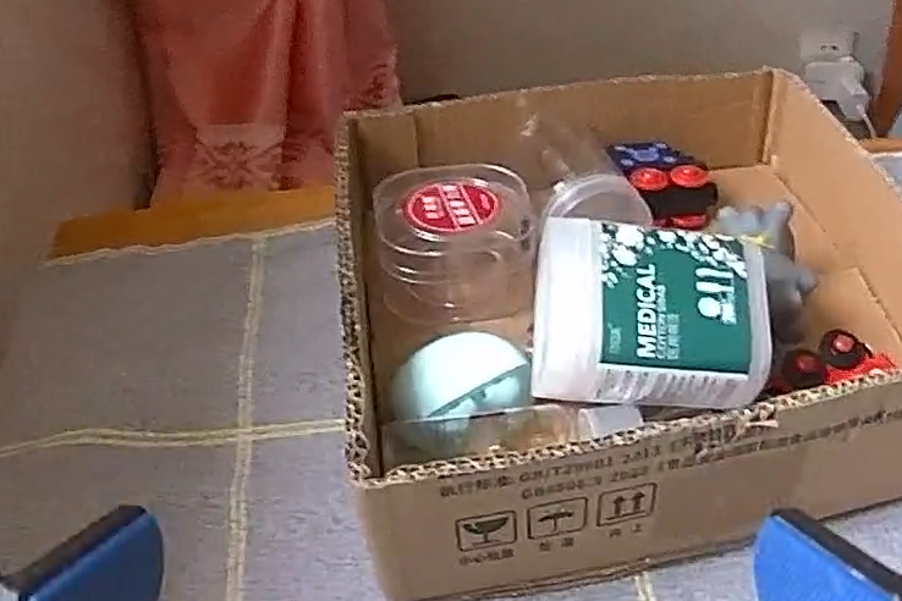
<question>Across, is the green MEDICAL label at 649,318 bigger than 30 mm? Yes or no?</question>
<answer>Yes</answer>
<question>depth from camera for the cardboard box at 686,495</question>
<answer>About 30.2 cm</answer>
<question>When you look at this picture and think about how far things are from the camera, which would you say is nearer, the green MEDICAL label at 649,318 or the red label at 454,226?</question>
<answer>The green MEDICAL label</answer>
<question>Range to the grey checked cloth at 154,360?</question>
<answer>About 42.7 cm</answer>
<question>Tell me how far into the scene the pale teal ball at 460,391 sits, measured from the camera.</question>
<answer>About 35.1 cm</answer>
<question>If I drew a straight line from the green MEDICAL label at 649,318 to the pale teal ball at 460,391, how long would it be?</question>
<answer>About 8.2 cm</answer>
